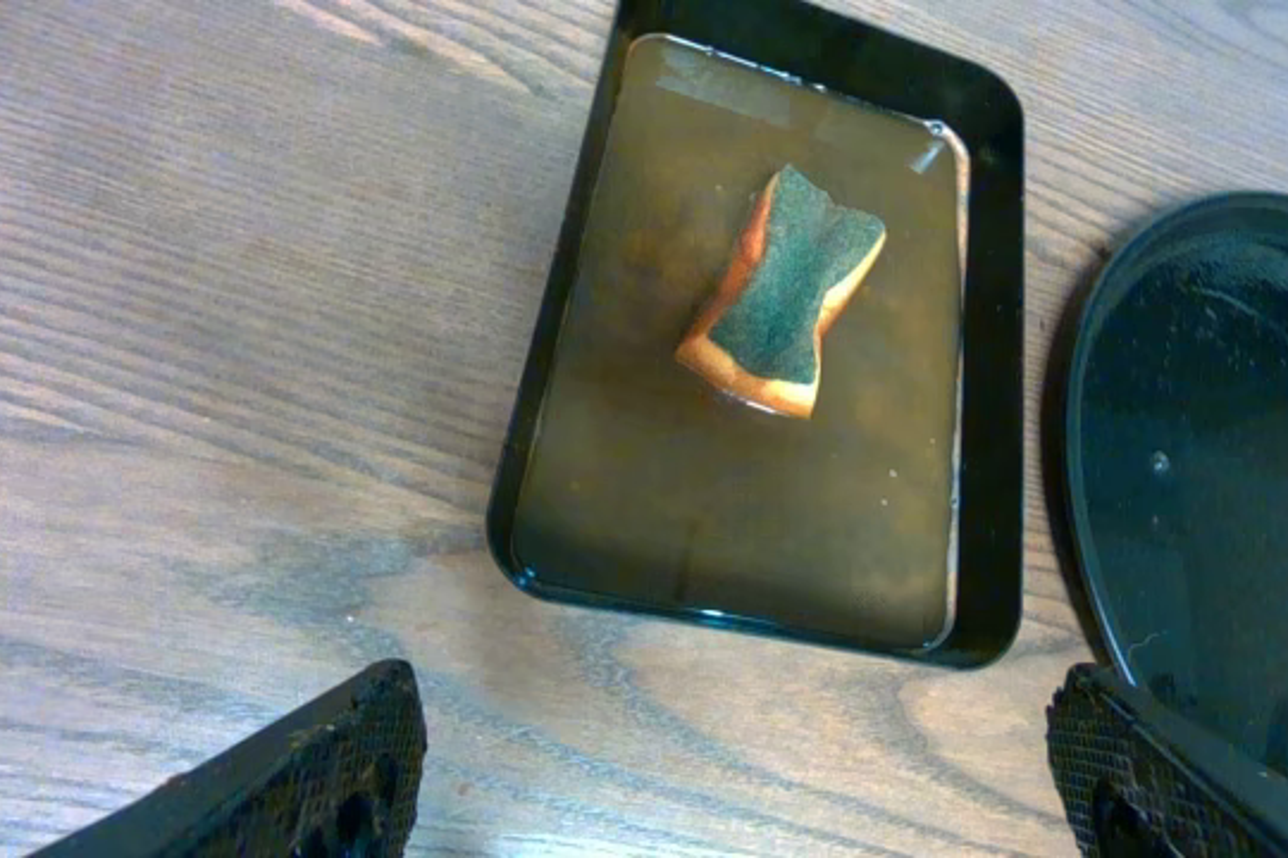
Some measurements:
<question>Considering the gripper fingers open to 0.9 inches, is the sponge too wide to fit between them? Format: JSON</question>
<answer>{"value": true}</answer>
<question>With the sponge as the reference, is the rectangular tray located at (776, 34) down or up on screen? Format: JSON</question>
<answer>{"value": "up"}</answer>
